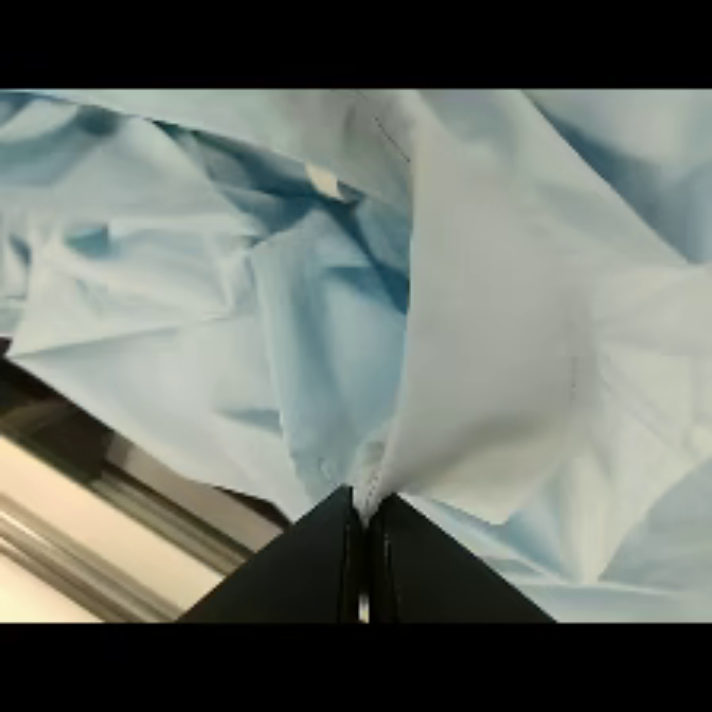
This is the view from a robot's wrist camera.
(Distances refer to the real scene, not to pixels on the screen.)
Pixel column 424, row 551 and pixel column 131, row 526 are 34.0 centimetres apart.
The actual distance between pixel column 27, row 535 and pixel column 246, row 589 is close to 39.7 centimetres.
The range from the camera to pixel column 131, row 526 is 43.6 centimetres.
From the viewpoint of this photo, pixel column 424, row 551 is 12.5 centimetres away.
Pixel column 119, row 459 and pixel column 249, row 595 are 33.7 centimetres apart.
